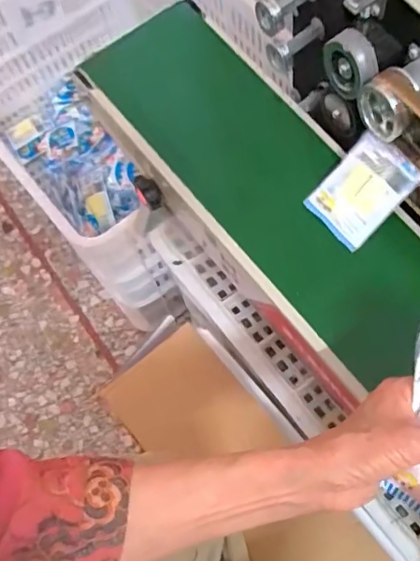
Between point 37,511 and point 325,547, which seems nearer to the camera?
point 37,511

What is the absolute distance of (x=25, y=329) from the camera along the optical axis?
3.285ft

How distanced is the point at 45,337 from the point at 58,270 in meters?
0.132

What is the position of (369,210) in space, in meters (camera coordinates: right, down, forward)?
(0.146, -0.060, 0.480)

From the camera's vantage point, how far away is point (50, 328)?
0.994 m

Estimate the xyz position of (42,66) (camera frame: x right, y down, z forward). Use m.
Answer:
(-0.309, -0.388, 1.158)

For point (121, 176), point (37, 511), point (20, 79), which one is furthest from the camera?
point (20, 79)

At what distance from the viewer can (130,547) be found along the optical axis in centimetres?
30.6

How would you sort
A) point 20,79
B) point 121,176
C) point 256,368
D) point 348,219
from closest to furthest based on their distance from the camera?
point 348,219, point 256,368, point 121,176, point 20,79

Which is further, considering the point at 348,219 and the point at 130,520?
the point at 348,219

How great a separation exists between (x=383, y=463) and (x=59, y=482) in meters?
0.196

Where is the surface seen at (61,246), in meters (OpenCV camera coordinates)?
(-0.271, -0.049, 1.058)

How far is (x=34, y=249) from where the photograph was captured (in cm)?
107.7

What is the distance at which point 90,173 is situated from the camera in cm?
94.6

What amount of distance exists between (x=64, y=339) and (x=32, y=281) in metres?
0.134

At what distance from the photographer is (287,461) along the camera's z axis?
0.303 meters

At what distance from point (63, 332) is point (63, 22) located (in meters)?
0.567

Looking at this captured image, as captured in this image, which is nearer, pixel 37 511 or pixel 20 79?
pixel 37 511

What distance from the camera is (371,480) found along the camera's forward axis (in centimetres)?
29.4

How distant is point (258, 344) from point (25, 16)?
80.6 centimetres

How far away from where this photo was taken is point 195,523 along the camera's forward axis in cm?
30.6

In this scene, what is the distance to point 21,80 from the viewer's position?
1170 mm

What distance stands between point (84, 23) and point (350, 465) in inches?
41.80
